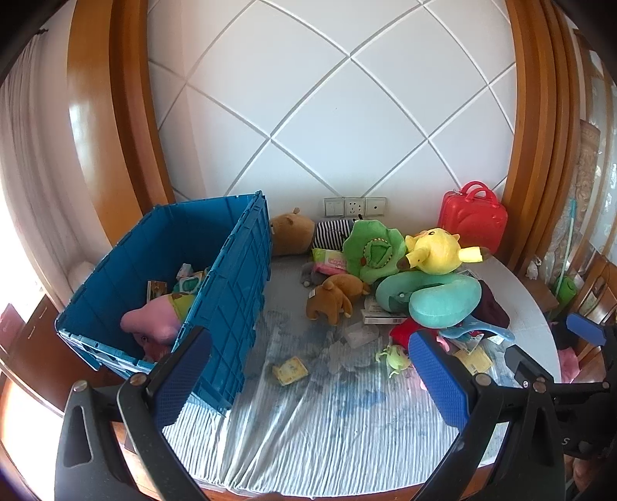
> The spot at (x=446, y=131) from the spot at (x=491, y=287), distance?
a. 105.1 centimetres
b. 63.0 centimetres
b.
> Could you work out the distance between the spot at (x=370, y=62) and the spot at (x=169, y=240)?
a. 96.0 centimetres
b. 45.6 centimetres
c. 21.6 centimetres
d. 202.3 centimetres
a.
> Find the depth of the spot at (x=138, y=121).
a. 36.3 centimetres
b. 59.3 centimetres
c. 22.2 centimetres
d. 13.6 centimetres
b.
> For this image, is the spot at (x=169, y=240) less than 30 centimetres away from the camera?
a. No
b. Yes
a.
> How far back from the lens is the spot at (x=370, y=62)?
a. 30.2 centimetres
b. 15.6 centimetres
c. 58.3 centimetres
d. 8.1 centimetres
c.
